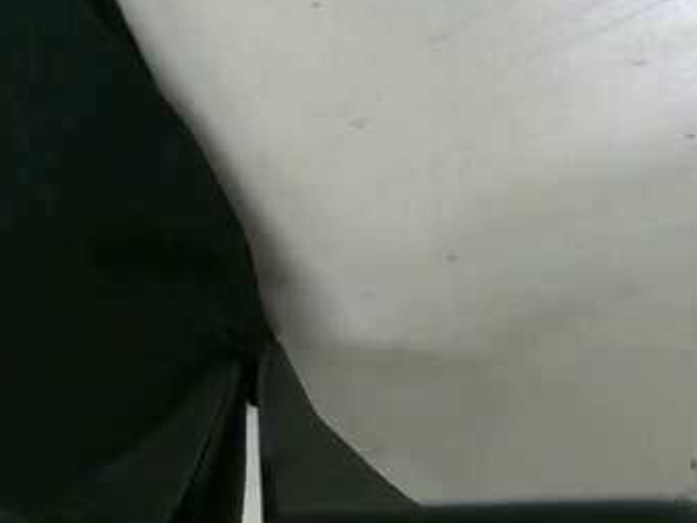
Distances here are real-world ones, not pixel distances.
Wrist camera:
Between pixel (x=118, y=395) and pixel (x=214, y=428), the distance is 9.2 centimetres.
Between pixel (x=414, y=397) and pixel (x=394, y=131), the distance is 5.0 centimetres.
Between pixel (x=280, y=457) and pixel (x=187, y=60), the distance is 9.6 centimetres.
